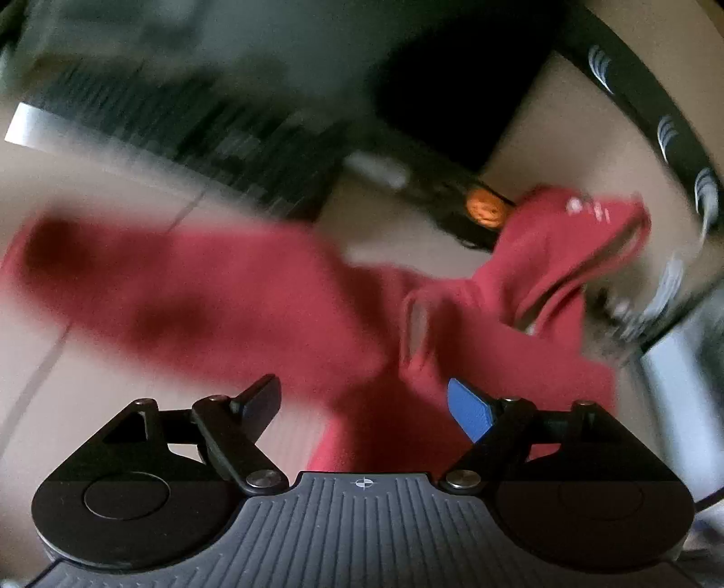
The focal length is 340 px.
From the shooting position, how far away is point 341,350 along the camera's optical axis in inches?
9.35

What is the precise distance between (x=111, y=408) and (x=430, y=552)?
0.18 metres

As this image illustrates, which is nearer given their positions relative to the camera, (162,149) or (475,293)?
(162,149)

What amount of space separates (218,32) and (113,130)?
0.15 m

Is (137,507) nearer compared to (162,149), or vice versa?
(137,507)

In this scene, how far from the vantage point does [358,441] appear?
0.20 m

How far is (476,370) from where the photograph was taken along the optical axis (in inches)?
11.02

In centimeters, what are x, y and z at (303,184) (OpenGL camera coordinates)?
(-5.4, 11.1, -30.8)

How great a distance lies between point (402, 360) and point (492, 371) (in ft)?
0.32

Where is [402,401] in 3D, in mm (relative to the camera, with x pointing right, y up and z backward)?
(29, -71, -234)

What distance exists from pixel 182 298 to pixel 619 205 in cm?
46.9

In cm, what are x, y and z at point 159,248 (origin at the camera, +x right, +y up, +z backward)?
(-14.9, 3.9, -22.0)

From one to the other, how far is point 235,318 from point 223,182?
5.52 inches

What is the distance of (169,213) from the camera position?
0.25 m

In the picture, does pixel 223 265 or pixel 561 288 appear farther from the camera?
pixel 561 288

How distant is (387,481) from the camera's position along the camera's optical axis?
0.06m

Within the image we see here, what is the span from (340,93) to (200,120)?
0.481 feet

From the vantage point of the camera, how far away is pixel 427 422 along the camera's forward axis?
0.23 meters

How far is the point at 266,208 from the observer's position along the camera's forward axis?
29.2 centimetres

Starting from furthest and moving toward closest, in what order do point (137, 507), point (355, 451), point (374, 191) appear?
point (374, 191), point (355, 451), point (137, 507)

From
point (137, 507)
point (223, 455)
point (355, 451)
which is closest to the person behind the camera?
point (137, 507)

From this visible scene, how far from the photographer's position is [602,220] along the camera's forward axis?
32.2cm

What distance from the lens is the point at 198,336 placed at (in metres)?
0.20
